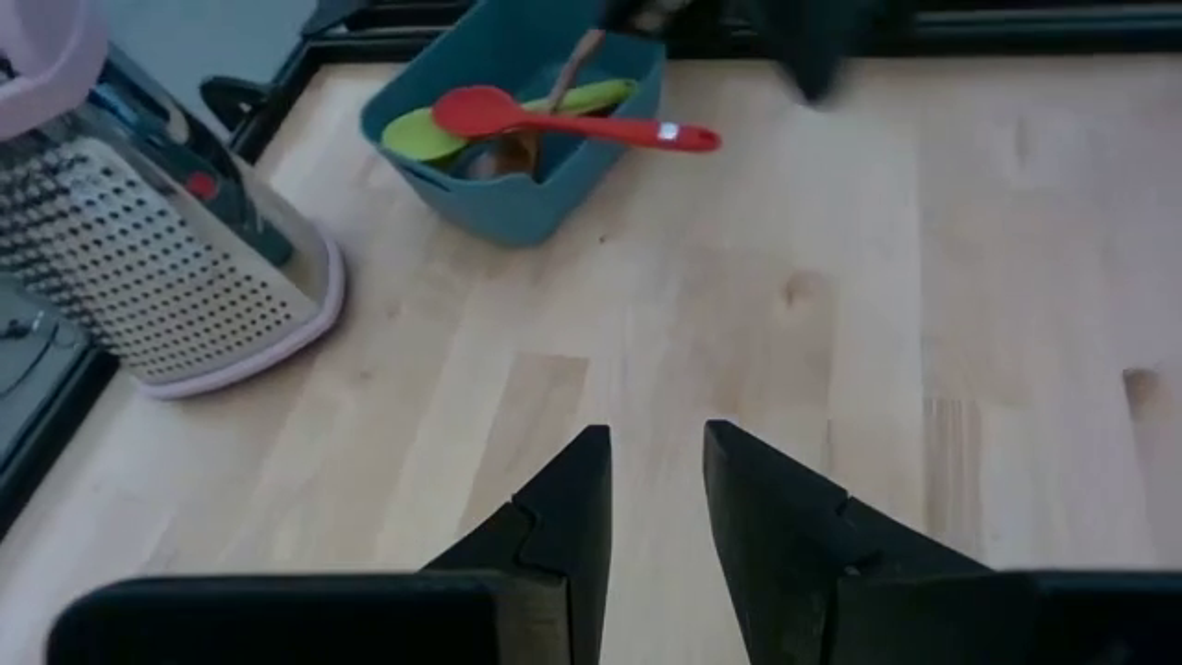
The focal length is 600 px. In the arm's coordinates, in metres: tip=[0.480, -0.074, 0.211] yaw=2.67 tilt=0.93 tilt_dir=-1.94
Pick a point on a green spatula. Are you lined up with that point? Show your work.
Green spatula: pixel (416, 137)
Spot straight below the gripper: (680, 615)
Error right in the image ≈ -0.156 m
Error up in the image ≈ 0.295 m
Image right, in the arm's axes = (cos(yaw), sin(yaw)) = (cos(2.67), sin(2.67)) = (-0.891, 0.454)
Image up, in the arm's axes = (-sin(yaw), cos(yaw)) = (-0.454, -0.891)
Move = error right * image right + error up * image up = -0.156 * (-0.891, 0.454) + 0.295 * (-0.454, -0.891) = (0.005, -0.334) m
New position = tip + move = (0.480, -0.074) + (0.005, -0.334) = (0.485, -0.408) m
Distance to move = sqrt(0.005^2 + (-0.334)^2) = 0.334 m
Lined up (within 0.02 m)? 0.334 >= 0.02, so no
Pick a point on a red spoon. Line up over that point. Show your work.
Red spoon: pixel (477, 111)
Spot straight below the gripper: (680, 615)
Error right in the image ≈ -0.115 m
Error up in the image ≈ 0.316 m
Image right, in the arm's axes = (cos(yaw), sin(yaw)) = (cos(2.67), sin(2.67)) = (-0.891, 0.454)
Image up, in the arm's axes = (-sin(yaw), cos(yaw)) = (-0.454, -0.891)
Move = error right * image right + error up * image up = -0.115 * (-0.891, 0.454) + 0.316 * (-0.454, -0.891) = (-0.041, -0.334) m
New position = tip + move = (0.480, -0.074) + (-0.041, -0.334) = (0.439, -0.408) m
Distance to move = sqrt((-0.041)^2 + (-0.334)^2) = 0.337 m
Lined up before the move (within 0.02 m)? 0.337 >= 0.02, so no
